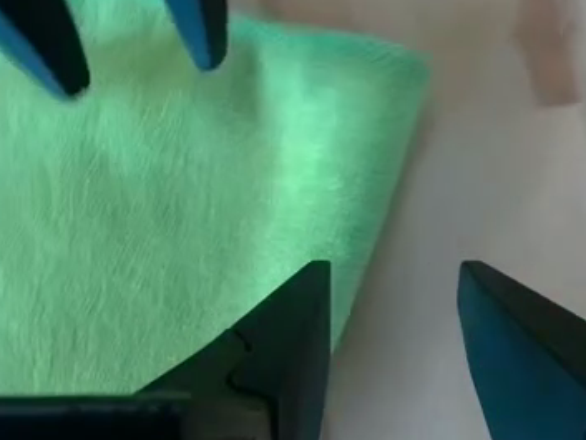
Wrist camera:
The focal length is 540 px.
estimated depth of the spot at pixel (480, 80): 6 inches
Distance (the spot at pixel (480, 80), the spot at pixel (316, 369)): 4 inches
distance the spot at pixel (364, 258) to the spot at pixel (558, 344): 3 inches
